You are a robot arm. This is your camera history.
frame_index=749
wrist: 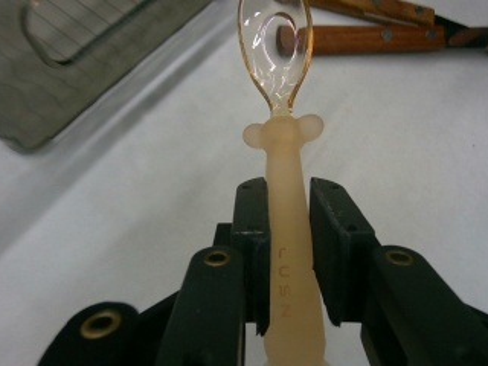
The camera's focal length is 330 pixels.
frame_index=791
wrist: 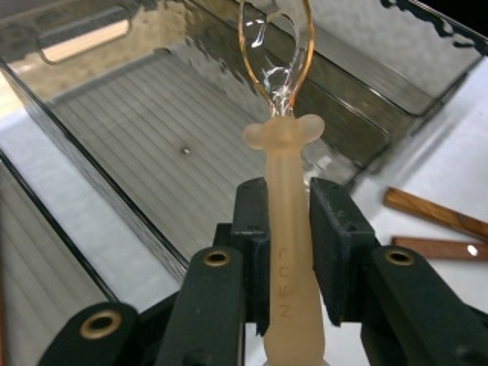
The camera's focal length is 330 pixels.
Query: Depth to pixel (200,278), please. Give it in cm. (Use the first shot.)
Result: 6.4 cm
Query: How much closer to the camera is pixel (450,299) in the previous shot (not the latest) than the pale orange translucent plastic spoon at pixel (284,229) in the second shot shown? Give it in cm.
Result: 3.2 cm
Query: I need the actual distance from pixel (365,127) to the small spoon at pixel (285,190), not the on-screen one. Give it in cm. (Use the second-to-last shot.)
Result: 10.9 cm
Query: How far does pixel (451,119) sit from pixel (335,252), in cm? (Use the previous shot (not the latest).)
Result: 15.4 cm
